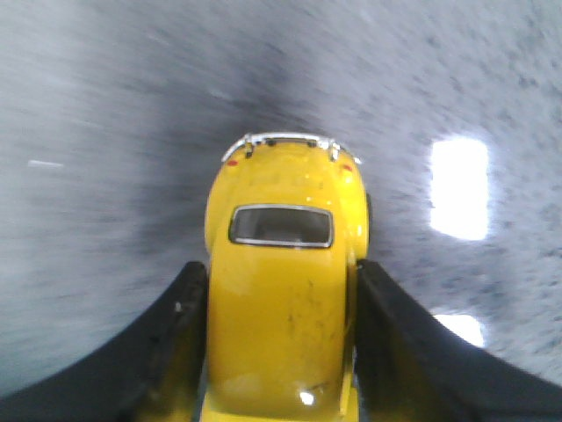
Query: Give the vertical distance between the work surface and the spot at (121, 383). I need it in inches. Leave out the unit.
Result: 3.6
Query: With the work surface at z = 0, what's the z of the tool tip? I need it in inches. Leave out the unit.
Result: 1.4
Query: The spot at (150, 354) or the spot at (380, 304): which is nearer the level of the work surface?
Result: spot at (380, 304)
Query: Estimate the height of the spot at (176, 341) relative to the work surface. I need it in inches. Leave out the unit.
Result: 3.0
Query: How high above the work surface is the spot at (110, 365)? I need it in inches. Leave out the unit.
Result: 3.4
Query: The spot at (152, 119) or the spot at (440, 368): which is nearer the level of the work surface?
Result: spot at (152, 119)
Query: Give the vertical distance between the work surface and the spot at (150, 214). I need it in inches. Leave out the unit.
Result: 0.0
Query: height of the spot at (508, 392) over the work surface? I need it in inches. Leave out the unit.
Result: 3.3
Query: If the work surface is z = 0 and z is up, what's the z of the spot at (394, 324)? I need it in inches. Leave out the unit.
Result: 2.6
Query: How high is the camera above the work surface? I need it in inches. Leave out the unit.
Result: 5.7
